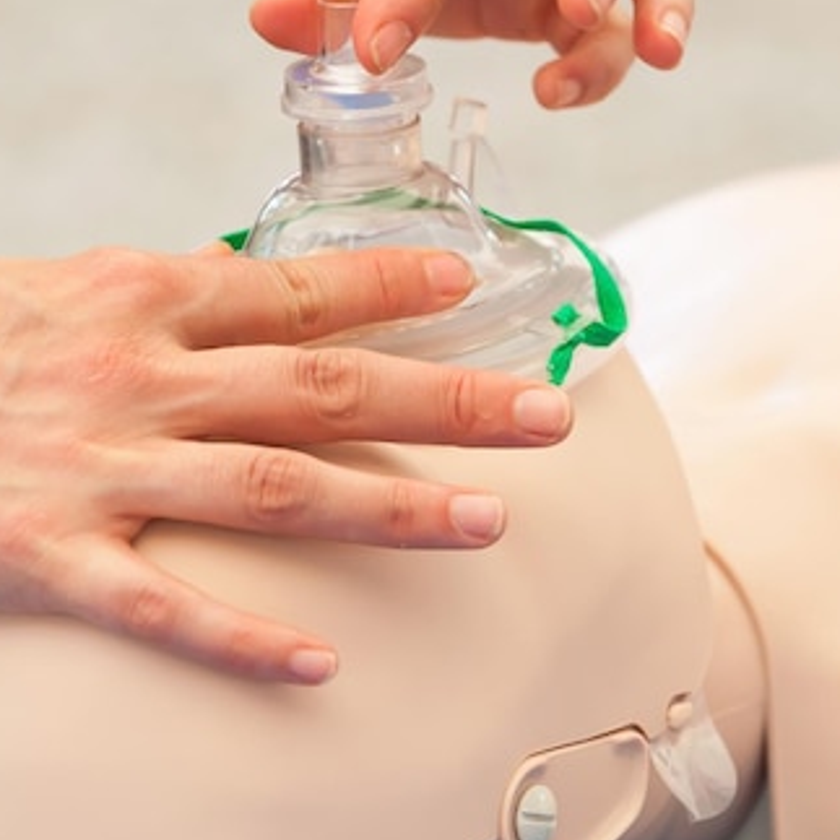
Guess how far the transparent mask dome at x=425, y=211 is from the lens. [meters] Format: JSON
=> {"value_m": 0.823}
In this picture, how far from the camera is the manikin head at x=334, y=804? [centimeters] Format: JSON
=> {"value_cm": 75.1}
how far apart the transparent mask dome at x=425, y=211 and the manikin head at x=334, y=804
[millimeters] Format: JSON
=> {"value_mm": 139}
